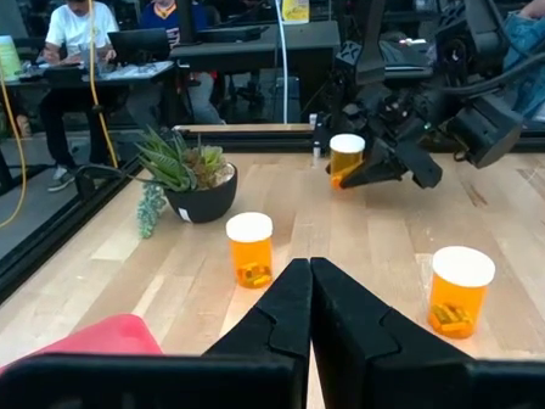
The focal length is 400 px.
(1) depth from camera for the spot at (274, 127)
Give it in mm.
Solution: 816 millimetres.
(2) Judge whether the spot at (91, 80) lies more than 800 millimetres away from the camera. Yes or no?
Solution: Yes.
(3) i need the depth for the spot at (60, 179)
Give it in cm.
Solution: 253.0 centimetres.
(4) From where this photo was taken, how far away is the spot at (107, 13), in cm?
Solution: 241.6 centimetres.
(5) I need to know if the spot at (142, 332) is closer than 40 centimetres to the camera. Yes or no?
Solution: Yes.
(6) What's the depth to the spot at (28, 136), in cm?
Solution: 336.7 centimetres.
